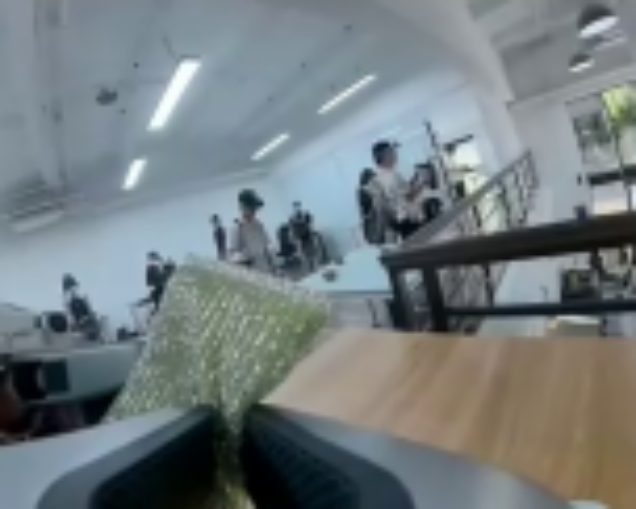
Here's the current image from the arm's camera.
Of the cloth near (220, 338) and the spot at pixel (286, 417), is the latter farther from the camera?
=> No
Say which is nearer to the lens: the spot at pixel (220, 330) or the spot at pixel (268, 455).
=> That's the spot at pixel (268, 455).
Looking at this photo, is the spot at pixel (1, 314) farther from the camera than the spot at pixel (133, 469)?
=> Yes
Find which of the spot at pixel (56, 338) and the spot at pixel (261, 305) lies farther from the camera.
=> The spot at pixel (56, 338).
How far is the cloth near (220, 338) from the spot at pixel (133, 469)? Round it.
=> About 7 cm.
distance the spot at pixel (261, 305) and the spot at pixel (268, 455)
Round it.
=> 6 cm or so.
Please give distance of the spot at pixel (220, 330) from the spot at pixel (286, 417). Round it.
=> Approximately 5 cm.
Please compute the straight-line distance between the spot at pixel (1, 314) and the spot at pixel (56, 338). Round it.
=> Estimated: 5 cm.
